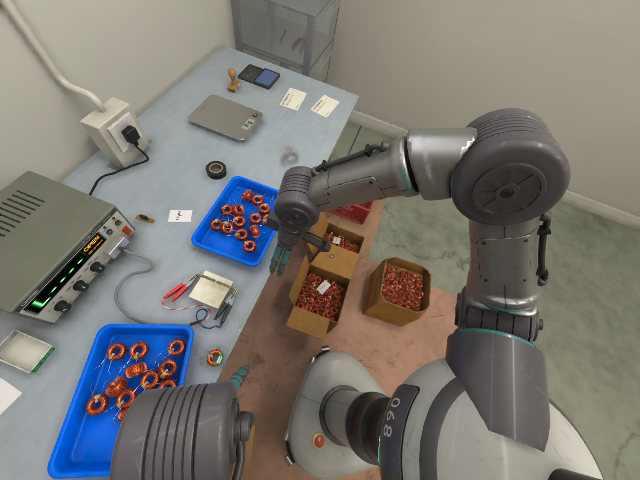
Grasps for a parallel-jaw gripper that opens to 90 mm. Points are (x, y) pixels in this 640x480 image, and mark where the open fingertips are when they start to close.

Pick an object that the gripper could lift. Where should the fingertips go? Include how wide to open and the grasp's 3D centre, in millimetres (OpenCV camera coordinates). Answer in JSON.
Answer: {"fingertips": [[238, 250], [260, 246]], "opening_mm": 60, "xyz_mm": [-198, 24, 751]}

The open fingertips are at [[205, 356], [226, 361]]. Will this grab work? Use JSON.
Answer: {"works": true}

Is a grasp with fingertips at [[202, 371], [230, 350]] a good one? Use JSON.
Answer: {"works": true}

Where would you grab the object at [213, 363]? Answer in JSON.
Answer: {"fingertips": [[208, 371], [223, 345]]}

